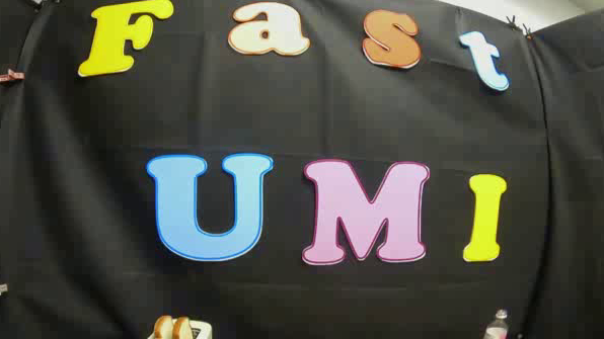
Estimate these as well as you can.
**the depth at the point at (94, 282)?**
about 69.7 centimetres

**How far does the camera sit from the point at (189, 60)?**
about 84.9 centimetres

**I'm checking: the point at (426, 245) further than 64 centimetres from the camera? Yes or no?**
yes

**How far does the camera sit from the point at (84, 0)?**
about 82.0 centimetres

